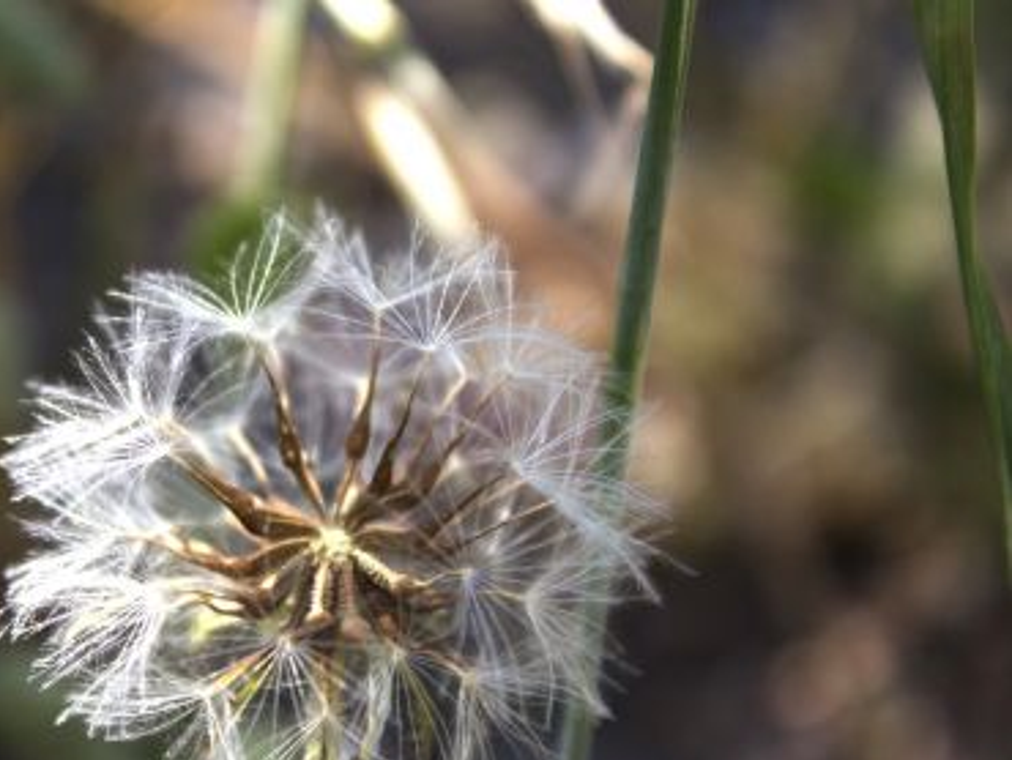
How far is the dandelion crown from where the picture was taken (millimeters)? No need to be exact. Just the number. 237
